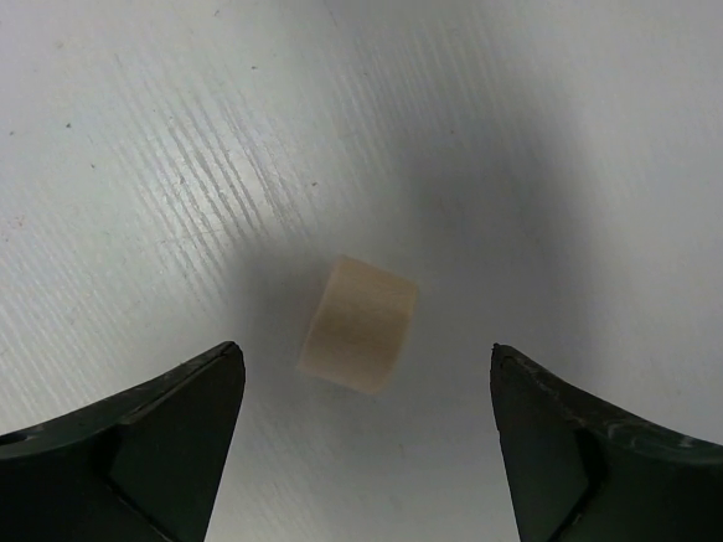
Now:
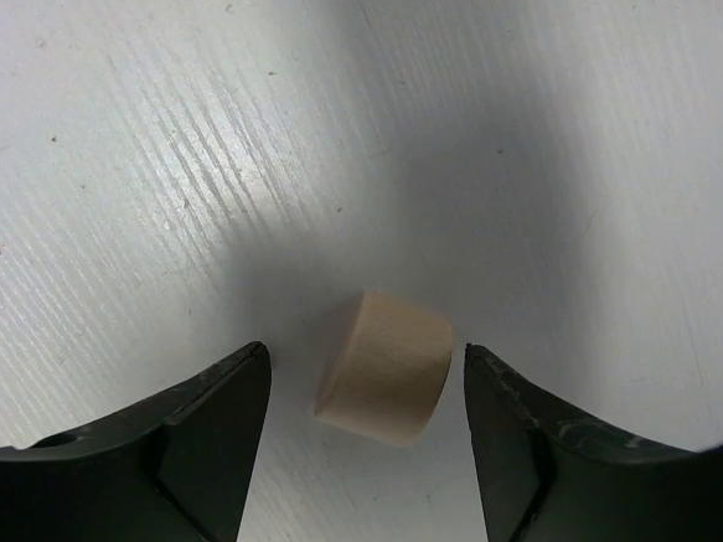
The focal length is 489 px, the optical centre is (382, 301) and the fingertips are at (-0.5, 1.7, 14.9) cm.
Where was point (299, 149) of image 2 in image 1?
[278, 131]
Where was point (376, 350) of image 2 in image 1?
[347, 302]
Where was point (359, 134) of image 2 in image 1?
[329, 118]
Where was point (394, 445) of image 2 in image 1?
[366, 391]
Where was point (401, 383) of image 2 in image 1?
[369, 332]
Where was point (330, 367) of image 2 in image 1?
[308, 323]
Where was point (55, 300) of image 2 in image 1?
[67, 267]
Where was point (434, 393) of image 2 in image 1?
[399, 340]
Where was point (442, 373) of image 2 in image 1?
[405, 323]
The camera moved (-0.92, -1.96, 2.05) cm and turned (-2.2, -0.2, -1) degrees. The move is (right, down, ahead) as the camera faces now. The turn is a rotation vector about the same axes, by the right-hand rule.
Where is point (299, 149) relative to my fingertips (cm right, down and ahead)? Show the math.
In image 1: (278, 131)
Lens distortion: small
With the camera's turn undone = (278, 131) rotated by (2.2, 0.2, 1) degrees = (281, 108)
Parallax in y = 108 - 149 = -41 px
Pixels from centre = 108 - 301 = -193 px
Depth = (focal length × move down - pixels from centre × move ahead) / parallax = (489 × (-1.96) - (-193) × 2.05) / (-41) = (-958.44 - (-395.65)) / (-41) = -562.79 / (-41) = 13.7 cm
Right of the camera = (x - centre x) × depth / focal length = (299 - 382) × 13.7 / 489 = -2.3 cm
Down from the camera = (y - centre y) × depth / focal length = (149 - 301) × 13.7 / 489 = -4.3 cm
From the fingertips = (right, down, depth) - fingertips = (-2.3, -4.3, 13.7) - (-0.5, 1.7, 14.9) = (-1.8, -6.0, -1.2) cm
Would the fingertips close on that exact spot? no
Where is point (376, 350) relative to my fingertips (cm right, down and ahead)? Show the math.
In image 1: (347, 302)
Lens distortion: small
With the camera's turn undone = (347, 302) rotated by (2.2, 0.2, 1) degrees = (349, 283)
Parallax in y = 283 - 350 = -67 px
Pixels from centre = 283 - 301 = -18 px
Depth = (focal length × move down - pixels from centre × move ahead) / parallax = (489 × (-1.96) - (-18) × 2.05) / (-67) = (-958.44 - (-36.9)) / (-67) = -921.54 / (-67) = 13.8 cm
Right of the camera = (x - centre x) × depth / focal length = (376 - 382) × 13.8 / 489 = -0.2 cm
Down from the camera = (y - centre y) × depth / focal length = (350 - 301) × 13.8 / 489 = 1.4 cm
From the fingertips = (right, down, depth) - fingertips = (-0.2, 1.4, 13.8) - (-0.5, 1.7, 14.9) = (0.3, -0.3, -1.1) cm
Would the fingertips close on that exact spot? maybe
